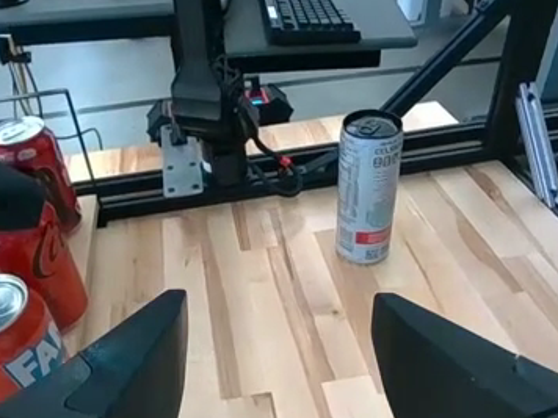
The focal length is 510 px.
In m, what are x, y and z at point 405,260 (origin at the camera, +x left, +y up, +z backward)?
(-0.133, -0.055, -0.554)

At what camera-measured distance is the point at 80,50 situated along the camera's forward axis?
3499 millimetres

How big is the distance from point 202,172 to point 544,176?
41.5cm

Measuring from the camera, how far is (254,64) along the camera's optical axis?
882 millimetres

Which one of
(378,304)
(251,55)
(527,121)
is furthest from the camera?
(251,55)

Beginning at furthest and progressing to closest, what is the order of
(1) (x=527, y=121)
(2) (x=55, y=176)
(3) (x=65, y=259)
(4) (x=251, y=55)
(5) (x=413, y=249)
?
(4) (x=251, y=55), (1) (x=527, y=121), (5) (x=413, y=249), (2) (x=55, y=176), (3) (x=65, y=259)

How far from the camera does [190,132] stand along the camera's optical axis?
605mm

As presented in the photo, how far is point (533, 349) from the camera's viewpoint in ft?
1.508

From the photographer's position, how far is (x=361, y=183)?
0.486 metres

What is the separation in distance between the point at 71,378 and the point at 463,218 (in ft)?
1.952

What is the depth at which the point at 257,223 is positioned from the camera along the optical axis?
2.015 feet

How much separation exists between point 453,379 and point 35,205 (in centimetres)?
23.3

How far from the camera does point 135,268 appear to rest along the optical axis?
55.6 cm

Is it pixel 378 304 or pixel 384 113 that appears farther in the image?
pixel 384 113

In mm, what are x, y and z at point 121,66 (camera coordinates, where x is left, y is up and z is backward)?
(1024, 924, -3232)

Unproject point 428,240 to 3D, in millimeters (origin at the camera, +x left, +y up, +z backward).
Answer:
(-164, -35, -578)

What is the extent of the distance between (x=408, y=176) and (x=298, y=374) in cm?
33.9

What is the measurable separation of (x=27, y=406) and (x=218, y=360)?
41.7cm

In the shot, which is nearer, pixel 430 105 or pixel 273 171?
pixel 273 171

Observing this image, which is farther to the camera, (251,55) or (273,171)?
(251,55)

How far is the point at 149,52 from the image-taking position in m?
3.412

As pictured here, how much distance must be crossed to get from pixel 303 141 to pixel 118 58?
2.953 meters

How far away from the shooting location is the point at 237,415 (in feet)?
1.355
